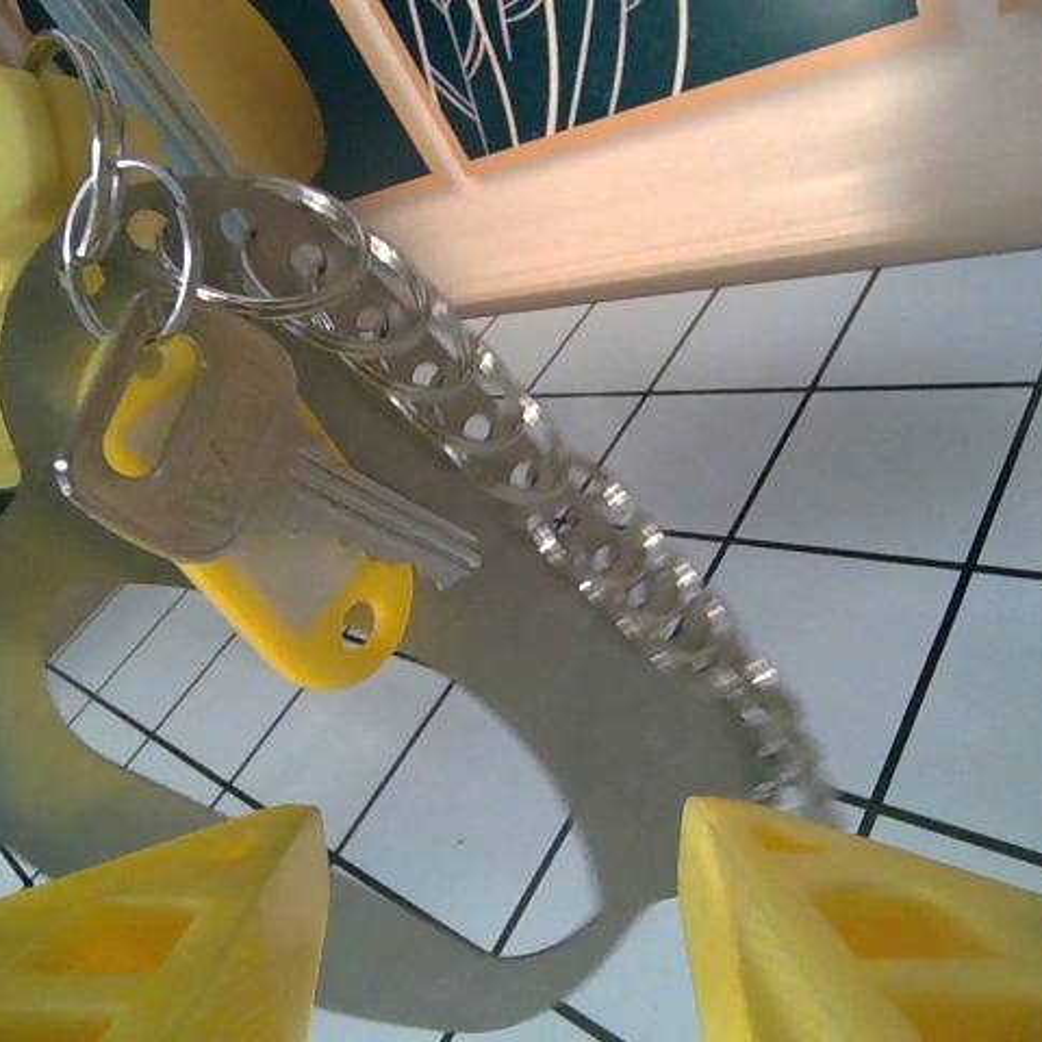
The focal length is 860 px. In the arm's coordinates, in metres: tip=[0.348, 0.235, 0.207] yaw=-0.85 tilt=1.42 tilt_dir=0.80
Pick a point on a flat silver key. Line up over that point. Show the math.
Flat silver key: pixel (235, 467)
Where the gripper would land: below the picture
Offset right in the picture ~ -0.008 m
Offset up in the picture ~ 0.021 m
Picture right, in the arm's axes = (cos(yaw), sin(yaw)) = (cos(-0.85), sin(-0.85)) = (0.660, -0.751)
Picture up, in the arm's axes = (-sin(yaw), cos(yaw)) = (0.751, 0.660)
Move = offset right * picture right + offset up * picture up = -0.008 * (0.660, -0.751) + 0.021 * (0.751, 0.660) = (0.010, 0.020) m
Target = tip + move = (0.348, 0.235) + (0.010, 0.020) = (0.358, 0.255) m
Distance to move = sqrt(0.010**2 + 0.020**2) = 0.022 m
Lined up before the move (within 0.02 m)? 0.022 >= 0.02, so no
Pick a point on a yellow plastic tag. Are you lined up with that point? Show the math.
Yellow plastic tag: pixel (311, 619)
Where the gripper would land: below the picture
Offset right in the picture ~ -0.011 m
Offset up in the picture ~ 0.019 m
Picture right, in the arm's axes = (cos(yaw), sin(yaw)) = (cos(-0.85), sin(-0.85)) = (0.660, -0.751)
Picture up, in the arm's axes = (-sin(yaw), cos(yaw)) = (0.751, 0.660)
Move = offset right * picture right + offset up * picture up = -0.011 * (0.660, -0.751) + 0.019 * (0.751, 0.660) = (0.007, 0.021) m
Target = tip + move = (0.348, 0.235) + (0.007, 0.021) = (0.355, 0.256) m
Distance to move = sqrt(0.007**2 + 0.021**2) = 0.022 m
Lined up (within 0.02 m)? 0.022 >= 0.02, so no
